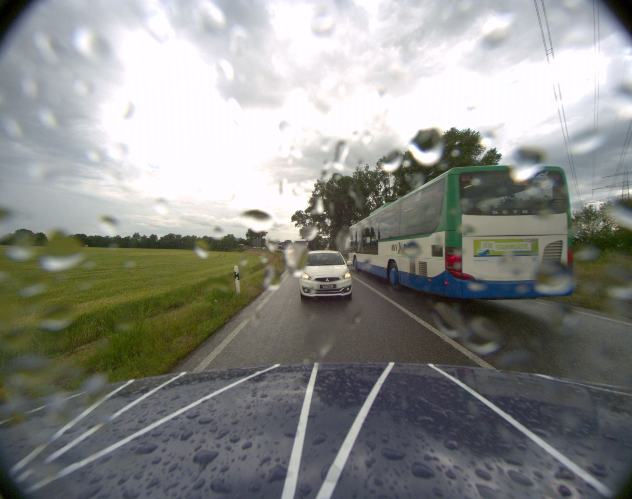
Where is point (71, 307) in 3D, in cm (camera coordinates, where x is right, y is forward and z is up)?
(-920, 831, -207)

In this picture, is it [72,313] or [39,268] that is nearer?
[72,313]

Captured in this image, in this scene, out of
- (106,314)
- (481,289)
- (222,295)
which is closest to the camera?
(481,289)

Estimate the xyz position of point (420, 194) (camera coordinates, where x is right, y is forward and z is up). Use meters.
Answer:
(2.62, 5.62, 1.45)

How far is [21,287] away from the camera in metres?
12.3

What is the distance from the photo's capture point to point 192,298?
10929 millimetres

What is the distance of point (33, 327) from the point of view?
585cm

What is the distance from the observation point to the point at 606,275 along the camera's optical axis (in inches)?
123

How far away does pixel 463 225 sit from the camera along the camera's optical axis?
156 inches

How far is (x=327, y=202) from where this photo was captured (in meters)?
74.3

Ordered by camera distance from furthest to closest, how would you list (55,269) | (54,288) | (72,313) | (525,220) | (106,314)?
(55,269) → (54,288) → (72,313) → (106,314) → (525,220)

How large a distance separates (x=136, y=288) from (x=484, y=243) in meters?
15.6

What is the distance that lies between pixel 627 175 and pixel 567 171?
27.8 inches

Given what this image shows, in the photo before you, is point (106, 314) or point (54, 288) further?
point (54, 288)

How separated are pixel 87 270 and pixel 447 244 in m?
30.1

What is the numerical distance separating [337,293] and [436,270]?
9.67 feet

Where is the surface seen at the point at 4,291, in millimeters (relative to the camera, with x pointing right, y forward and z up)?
(-15945, 11317, -2016)

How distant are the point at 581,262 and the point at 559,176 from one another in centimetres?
211

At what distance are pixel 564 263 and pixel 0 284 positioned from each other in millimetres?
24208

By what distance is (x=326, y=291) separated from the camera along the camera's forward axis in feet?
20.2

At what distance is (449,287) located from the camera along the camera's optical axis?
14.5ft

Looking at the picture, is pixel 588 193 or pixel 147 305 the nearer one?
pixel 588 193

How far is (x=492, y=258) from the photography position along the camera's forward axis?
331 cm
